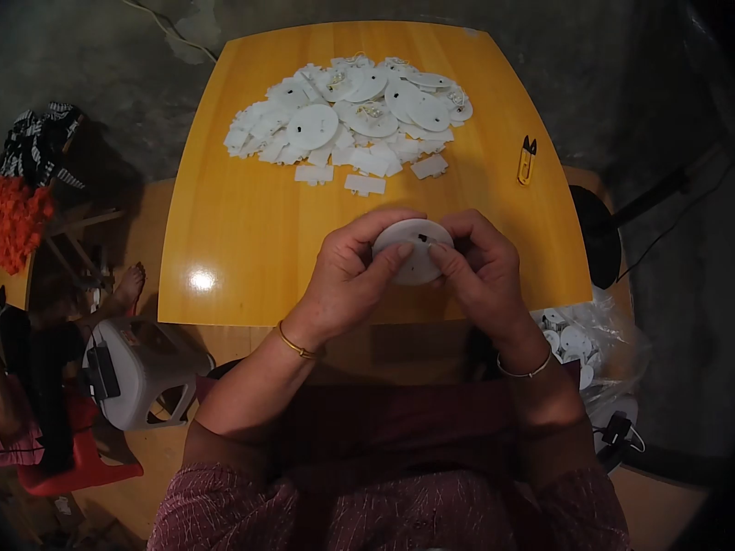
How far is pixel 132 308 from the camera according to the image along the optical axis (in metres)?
0.771

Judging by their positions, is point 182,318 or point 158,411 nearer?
point 182,318

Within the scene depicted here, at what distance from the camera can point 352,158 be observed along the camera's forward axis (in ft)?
1.089

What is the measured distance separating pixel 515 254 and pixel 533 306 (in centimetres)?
15.3

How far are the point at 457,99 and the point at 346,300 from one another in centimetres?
33.5

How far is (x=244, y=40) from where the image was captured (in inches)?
15.82

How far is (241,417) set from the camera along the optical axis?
0.767 feet

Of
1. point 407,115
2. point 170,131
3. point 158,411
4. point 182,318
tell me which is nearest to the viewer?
point 182,318

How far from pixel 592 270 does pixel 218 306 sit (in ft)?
5.826

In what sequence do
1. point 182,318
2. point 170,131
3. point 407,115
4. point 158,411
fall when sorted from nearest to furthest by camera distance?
1. point 182,318
2. point 407,115
3. point 170,131
4. point 158,411

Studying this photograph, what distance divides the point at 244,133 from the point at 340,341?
0.596 metres

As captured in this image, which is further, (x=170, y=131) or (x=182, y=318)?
(x=170, y=131)

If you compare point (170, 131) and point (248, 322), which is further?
point (170, 131)

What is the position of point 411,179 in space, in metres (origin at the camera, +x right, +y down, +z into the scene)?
(0.056, -0.117, 0.332)

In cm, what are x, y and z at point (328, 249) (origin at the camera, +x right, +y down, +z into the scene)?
(-2.9, -1.9, 20.7)

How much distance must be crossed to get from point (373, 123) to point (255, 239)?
0.202 meters

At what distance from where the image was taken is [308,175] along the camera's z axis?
0.329 meters

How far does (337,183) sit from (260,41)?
0.417 meters

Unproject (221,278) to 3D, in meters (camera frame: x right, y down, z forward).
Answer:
(-0.173, 0.005, 0.307)

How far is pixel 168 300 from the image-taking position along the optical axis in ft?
0.990

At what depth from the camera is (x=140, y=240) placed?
2.892 feet

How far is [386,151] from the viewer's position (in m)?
0.334

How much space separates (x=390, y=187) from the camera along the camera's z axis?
329mm
